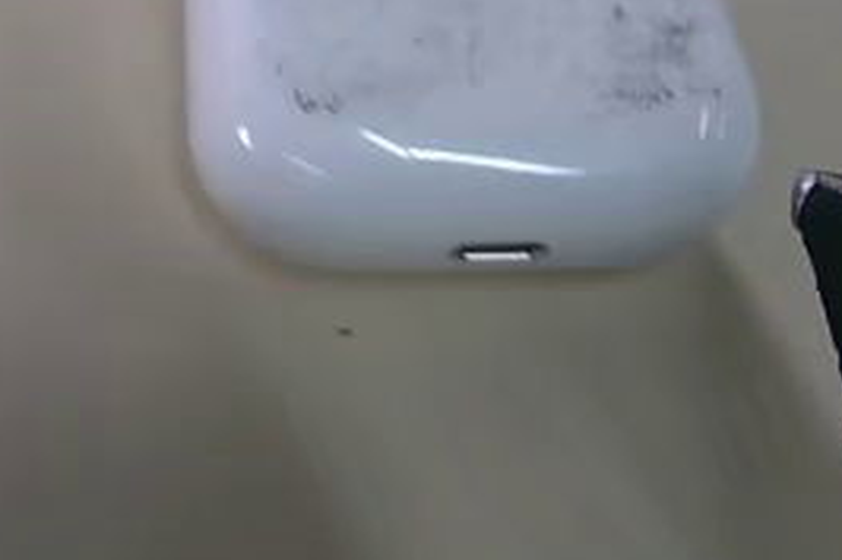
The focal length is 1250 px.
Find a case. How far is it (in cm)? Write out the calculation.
Location: (473, 64)
Opposite edges: (185, 64), (745, 64)
Size in the image = 745 − 185 = 560 px
Real size ≈ 5.0 cm
Distance from the camera = focal length × real size ÷ size in the image = 1250 × 5.0 ÷ 560 = 11.2 cm
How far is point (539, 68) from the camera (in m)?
0.11
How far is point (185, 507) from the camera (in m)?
0.10
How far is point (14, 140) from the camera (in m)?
0.11
